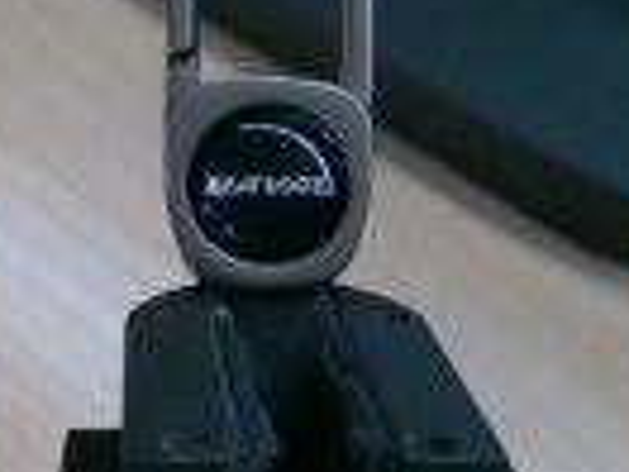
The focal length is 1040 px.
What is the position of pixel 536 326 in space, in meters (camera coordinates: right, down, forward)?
(0.057, 0.024, 0.281)

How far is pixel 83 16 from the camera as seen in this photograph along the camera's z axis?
331mm

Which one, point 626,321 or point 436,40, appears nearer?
point 626,321

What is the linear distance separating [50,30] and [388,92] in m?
0.111

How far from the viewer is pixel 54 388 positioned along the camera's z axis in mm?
264

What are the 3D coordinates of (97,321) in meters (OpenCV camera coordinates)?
(-0.059, 0.023, 0.275)

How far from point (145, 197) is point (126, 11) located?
0.072 m

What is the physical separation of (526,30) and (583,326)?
10.1cm

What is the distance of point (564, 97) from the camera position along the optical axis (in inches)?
12.58

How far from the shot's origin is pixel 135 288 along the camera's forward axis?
0.280m

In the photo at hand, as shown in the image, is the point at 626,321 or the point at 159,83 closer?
the point at 626,321

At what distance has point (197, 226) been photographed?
88 mm

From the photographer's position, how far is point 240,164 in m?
0.086

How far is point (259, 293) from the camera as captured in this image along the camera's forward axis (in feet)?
0.303

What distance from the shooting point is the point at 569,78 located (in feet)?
1.061

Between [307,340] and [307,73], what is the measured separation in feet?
0.757

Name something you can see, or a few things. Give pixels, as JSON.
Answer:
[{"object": "metal key chain", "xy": [269, 174]}]
